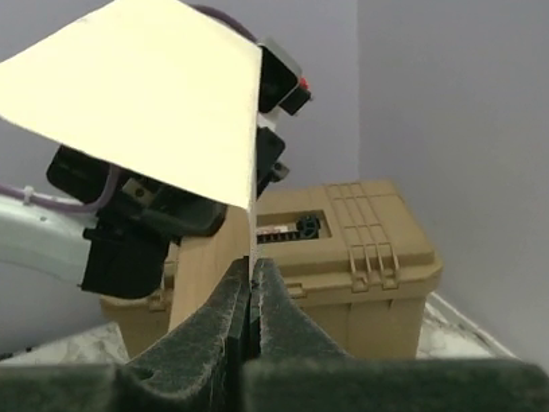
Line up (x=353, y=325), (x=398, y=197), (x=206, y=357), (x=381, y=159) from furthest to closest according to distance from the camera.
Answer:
(x=381, y=159) → (x=398, y=197) → (x=353, y=325) → (x=206, y=357)

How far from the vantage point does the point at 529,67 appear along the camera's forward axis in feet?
2.131

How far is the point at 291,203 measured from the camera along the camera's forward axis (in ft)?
2.625

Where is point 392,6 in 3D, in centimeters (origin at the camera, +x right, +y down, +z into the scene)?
(19.1, -32.5, 85.0)

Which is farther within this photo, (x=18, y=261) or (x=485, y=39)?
(x=485, y=39)

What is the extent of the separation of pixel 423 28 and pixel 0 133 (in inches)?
25.53

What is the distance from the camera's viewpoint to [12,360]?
85.2 cm

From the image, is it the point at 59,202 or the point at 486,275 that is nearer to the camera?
the point at 59,202

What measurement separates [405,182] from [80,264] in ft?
2.129

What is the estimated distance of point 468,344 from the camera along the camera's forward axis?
82.7 cm

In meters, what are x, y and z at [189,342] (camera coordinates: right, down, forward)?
(-0.014, 0.023, 0.087)

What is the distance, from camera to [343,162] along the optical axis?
1056mm

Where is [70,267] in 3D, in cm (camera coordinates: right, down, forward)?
(-16.9, 5.1, 43.7)

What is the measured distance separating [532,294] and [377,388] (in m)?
0.798

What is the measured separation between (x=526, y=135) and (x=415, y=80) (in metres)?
0.227

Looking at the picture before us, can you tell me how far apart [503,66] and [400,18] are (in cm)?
21.9

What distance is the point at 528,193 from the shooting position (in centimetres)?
70.1

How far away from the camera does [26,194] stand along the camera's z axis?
439 mm

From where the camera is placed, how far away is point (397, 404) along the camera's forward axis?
0.105 ft

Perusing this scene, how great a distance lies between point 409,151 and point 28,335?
0.728m

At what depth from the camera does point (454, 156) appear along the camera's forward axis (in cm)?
81.3

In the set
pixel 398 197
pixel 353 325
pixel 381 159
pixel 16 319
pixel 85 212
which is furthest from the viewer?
pixel 381 159

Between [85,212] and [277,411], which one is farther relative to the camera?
[85,212]
